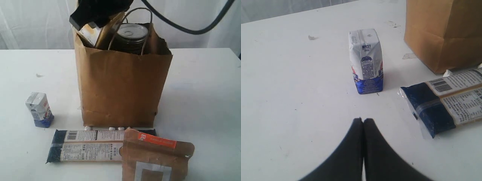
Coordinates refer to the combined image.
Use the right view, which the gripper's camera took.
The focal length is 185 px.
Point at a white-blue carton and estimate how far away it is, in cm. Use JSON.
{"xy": [366, 62], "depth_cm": 28.3}
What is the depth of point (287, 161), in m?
0.25
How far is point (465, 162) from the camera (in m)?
0.23
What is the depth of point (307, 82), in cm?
36.9
